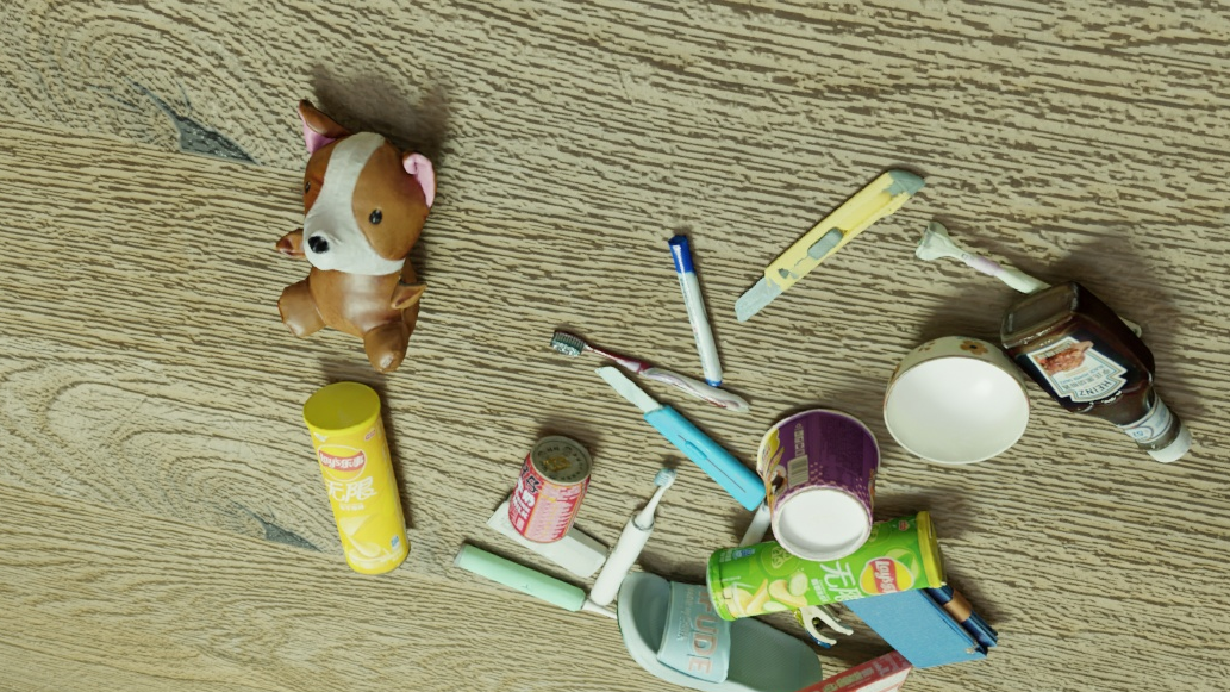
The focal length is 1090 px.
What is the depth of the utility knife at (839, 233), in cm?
85.2
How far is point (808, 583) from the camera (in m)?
0.999
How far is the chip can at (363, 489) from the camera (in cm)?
110.3
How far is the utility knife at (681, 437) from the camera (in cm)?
100.9
